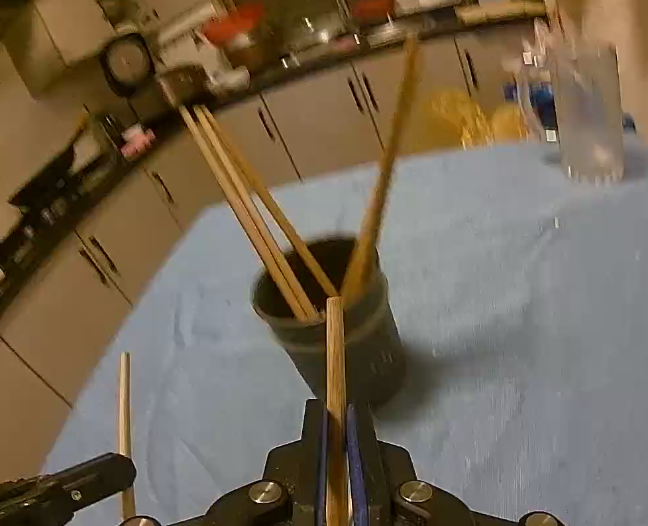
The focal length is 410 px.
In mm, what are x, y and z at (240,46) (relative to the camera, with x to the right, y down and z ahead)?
(-371, -974, 1612)

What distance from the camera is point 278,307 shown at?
0.849 ft

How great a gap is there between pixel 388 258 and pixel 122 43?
174.3cm

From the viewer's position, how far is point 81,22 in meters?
1.29

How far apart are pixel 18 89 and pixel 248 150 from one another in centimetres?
109.7

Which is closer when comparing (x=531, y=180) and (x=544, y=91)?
(x=531, y=180)

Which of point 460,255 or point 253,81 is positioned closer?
point 460,255

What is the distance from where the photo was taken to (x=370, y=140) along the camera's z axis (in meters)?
1.47

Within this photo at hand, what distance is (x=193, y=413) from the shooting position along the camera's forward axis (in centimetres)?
32.3

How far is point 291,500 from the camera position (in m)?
0.07

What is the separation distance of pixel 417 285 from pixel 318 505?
0.957 ft

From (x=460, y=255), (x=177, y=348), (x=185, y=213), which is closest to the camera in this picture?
(x=460, y=255)

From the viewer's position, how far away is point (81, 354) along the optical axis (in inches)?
38.24

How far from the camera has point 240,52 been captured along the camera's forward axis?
5.332 feet

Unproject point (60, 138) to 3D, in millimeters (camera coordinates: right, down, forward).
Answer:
(-1170, -587, 1489)

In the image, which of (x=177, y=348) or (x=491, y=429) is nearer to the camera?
(x=491, y=429)

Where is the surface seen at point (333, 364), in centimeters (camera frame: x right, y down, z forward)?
(0.3, 3.1, 12.1)

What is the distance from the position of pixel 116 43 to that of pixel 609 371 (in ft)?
6.40

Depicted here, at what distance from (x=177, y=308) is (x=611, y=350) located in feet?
1.47

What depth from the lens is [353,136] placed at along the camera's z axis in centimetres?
147.4

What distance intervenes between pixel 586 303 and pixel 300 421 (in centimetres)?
23.6

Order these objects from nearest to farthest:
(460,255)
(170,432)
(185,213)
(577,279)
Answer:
(577,279) < (170,432) < (460,255) < (185,213)

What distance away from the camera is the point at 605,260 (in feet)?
0.94
